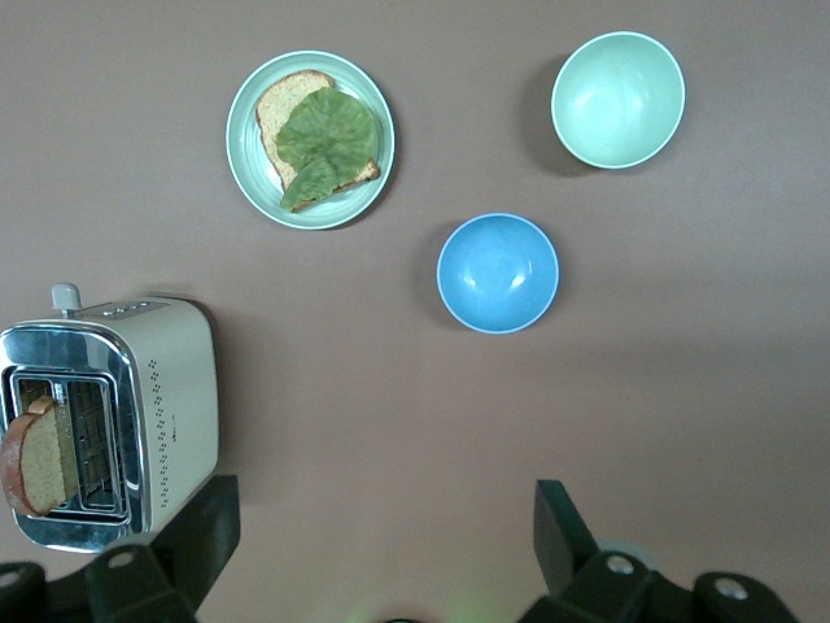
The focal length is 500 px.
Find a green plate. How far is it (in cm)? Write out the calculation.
Location: (254, 174)
Edge pixels: (310, 51), (310, 229)
Apparent span = 229 - 51 = 178 px
Actual span ≈ 19.9 cm
Distance = focal length * actual span / apparent span = 500 * 19.9 / 178 = 55.9 cm
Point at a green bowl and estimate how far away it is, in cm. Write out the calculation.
Location: (617, 100)
Edge pixels: (572, 54), (663, 145)
Apparent span = sqrt((663 - 572)^2 + (145 - 54)^2) = 129 px
Actual span ≈ 13.5 cm
Distance = focal length * actual span / apparent span = 500 * 13.5 / 129 = 52.3 cm
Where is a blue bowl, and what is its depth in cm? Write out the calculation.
Location: (497, 260)
Edge pixels: (437, 273), (558, 273)
Apparent span = 558 - 437 = 121 px
Actual span ≈ 13.5 cm
Distance = focal length * actual span / apparent span = 500 * 13.5 / 121 = 55.8 cm
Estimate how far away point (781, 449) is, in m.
0.628
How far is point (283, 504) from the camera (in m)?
0.699
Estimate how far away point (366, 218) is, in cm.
61.5
